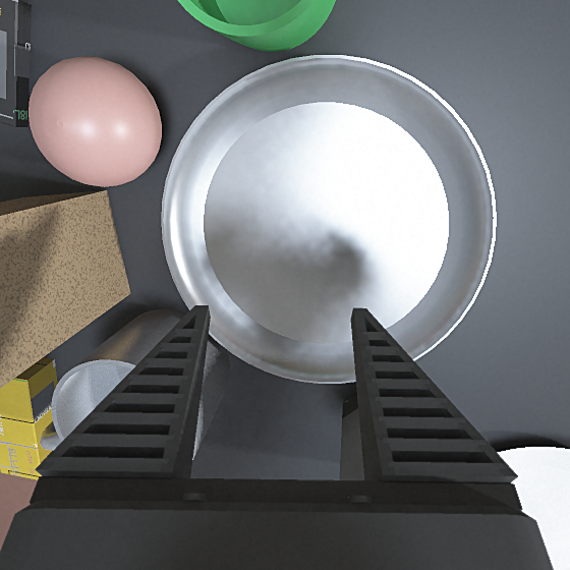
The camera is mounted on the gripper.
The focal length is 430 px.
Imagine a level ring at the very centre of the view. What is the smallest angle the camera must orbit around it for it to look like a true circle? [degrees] 22°
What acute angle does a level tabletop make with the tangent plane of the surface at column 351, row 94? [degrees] 20°
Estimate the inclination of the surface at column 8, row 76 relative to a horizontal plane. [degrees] 1°
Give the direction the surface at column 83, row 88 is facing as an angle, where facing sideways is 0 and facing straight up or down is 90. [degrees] 53°
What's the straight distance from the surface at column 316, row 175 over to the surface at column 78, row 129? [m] 0.109m
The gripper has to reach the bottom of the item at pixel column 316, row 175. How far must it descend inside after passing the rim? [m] 0.013m
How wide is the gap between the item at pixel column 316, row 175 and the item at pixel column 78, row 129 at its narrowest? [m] 0.008m
